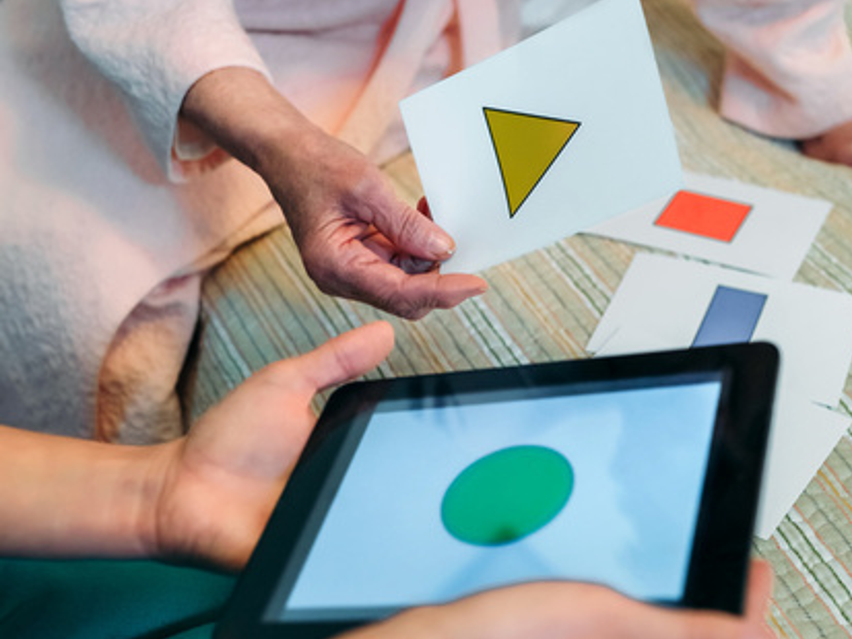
> How far does the tablet seen at x=516, y=491 lie from the point of view of this shot? (Unit: centimetres) Number only.
71.8
> What size is the tablet seen at x=516, y=491 along its longest edge? (Unit: centimetres) Number only.
23.0
